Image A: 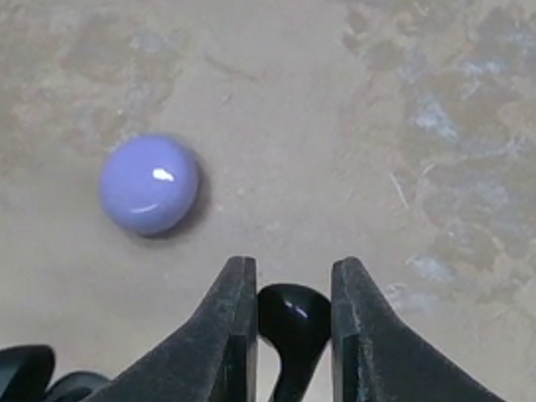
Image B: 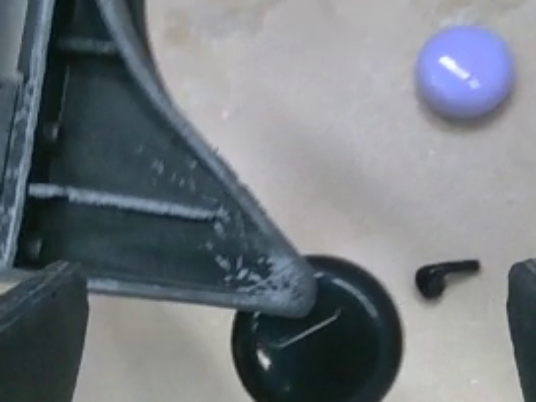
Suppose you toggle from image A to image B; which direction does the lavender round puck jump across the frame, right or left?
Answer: Right.
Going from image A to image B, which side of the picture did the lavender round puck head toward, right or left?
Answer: Right.
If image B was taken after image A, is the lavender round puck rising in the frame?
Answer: Yes.
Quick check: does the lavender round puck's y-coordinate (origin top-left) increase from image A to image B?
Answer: No.
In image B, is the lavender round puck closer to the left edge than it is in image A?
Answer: No.
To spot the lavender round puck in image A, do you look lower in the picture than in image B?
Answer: Yes.
